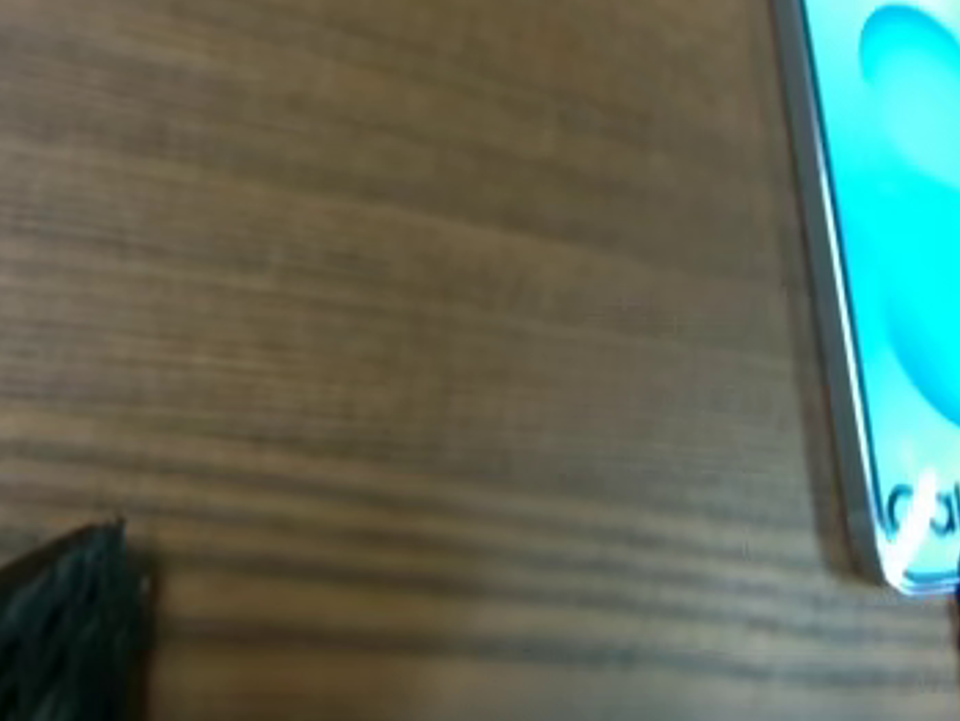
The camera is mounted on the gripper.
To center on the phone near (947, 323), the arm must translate right.
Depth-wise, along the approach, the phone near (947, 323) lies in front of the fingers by 3.1 inches.
